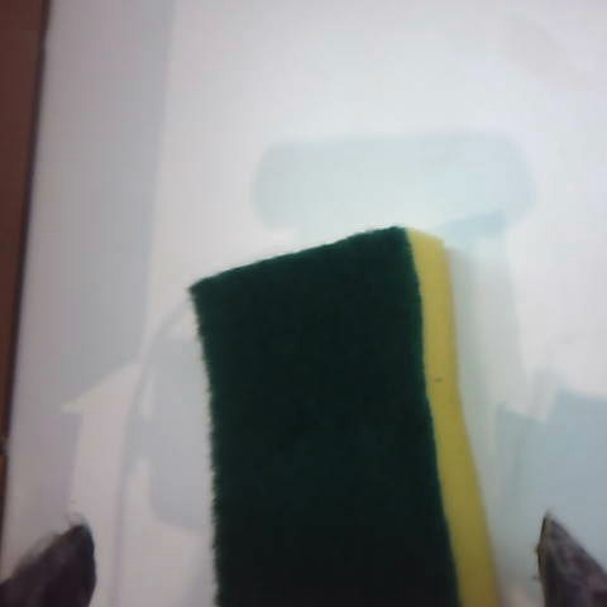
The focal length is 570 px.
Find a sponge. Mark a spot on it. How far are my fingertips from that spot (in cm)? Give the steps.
Where the fingertips would meet: pixel (317, 525), depth ≈ 9.6 cm
Sponge: pixel (345, 505), depth ≈ 14.3 cm
Forward = object depth - fingertip depth = 14.3 - 9.6 = 4.7 cm
Right of the fingertips ≈ 0.3 cm
Down from the fingertips ≈ 1.3 cm
Total distance = √(forward² + right² + down²) = √(4.7² + 0.3² + 1.3²) = 4.9 cm
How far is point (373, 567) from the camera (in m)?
0.138
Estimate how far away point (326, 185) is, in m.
0.188
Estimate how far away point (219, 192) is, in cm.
20.9
